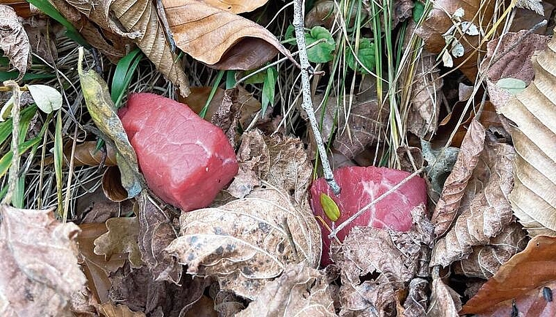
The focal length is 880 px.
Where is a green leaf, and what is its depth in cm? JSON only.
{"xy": [110, 126], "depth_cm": 33.8}
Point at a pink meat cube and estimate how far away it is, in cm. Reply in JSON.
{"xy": [178, 151], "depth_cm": 32.9}
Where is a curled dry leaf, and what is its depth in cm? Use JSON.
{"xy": [248, 240], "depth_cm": 31.9}
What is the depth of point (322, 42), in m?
0.38
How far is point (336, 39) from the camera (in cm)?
38.4
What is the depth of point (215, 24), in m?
0.36
